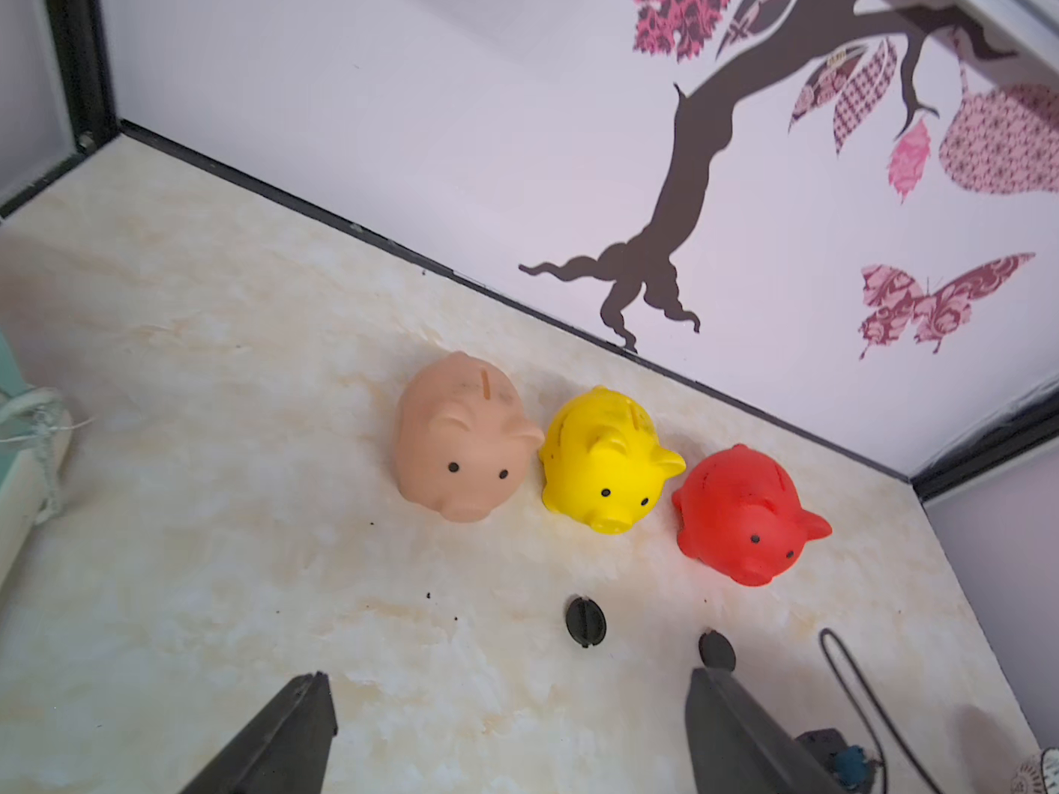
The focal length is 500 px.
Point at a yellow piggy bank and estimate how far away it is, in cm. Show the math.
Location: (607, 464)
Edge pixels: (562, 513), (645, 412)
Size in the image = √((645 - 562)² + (513 - 412)²) = 131 px
Physical size ≈ 10.6 cm
Depth = focal length × physical size / size in the image = 500 × 10.6 / 131 = 40.5 cm
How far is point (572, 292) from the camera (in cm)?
63.8
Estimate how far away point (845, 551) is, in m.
0.609
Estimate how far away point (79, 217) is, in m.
0.426
